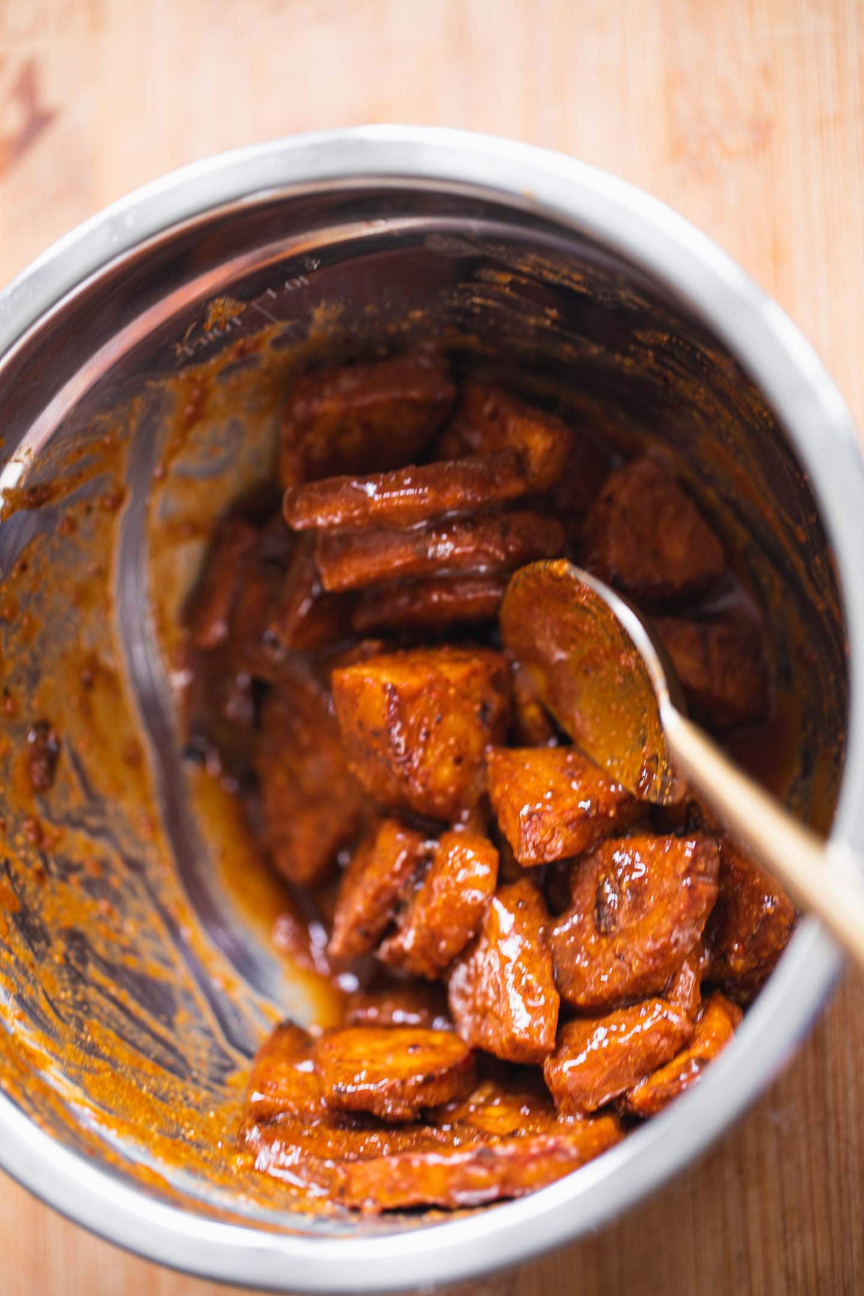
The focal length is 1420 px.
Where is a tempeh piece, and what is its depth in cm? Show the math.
Pixel: (474, 1168)
Edges: (337, 1196), (620, 1137)
Span in pixels = √((620 − 337)² + (1196 − 1137)²) = 289 px
True span ≈ 6.0 cm
Depth = focal length × true span ÷ span in pixels = 1420 × 6.0 ÷ 289 = 29.5 cm
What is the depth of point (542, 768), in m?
0.35
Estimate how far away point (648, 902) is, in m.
0.32
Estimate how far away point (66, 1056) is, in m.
0.33
